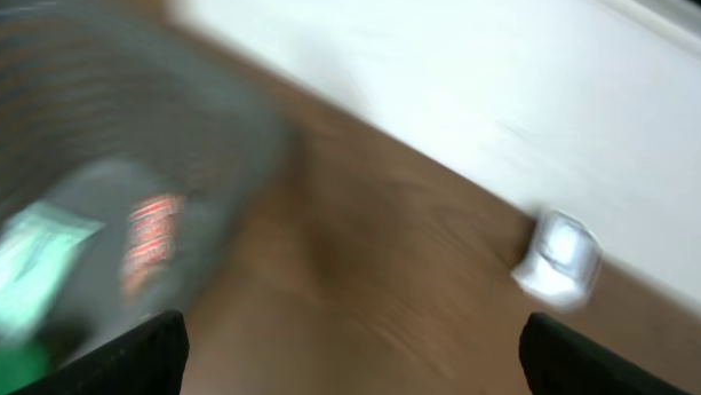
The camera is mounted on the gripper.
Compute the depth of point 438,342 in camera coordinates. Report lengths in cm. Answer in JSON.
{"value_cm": 54.8}
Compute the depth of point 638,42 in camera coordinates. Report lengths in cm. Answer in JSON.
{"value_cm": 43.2}
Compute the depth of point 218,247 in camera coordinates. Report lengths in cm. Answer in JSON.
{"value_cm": 52.5}
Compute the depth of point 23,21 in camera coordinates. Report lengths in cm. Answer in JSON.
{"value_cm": 32.6}
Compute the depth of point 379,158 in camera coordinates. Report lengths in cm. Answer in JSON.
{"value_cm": 67.9}
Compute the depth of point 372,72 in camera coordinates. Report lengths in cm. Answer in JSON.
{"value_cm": 62.6}
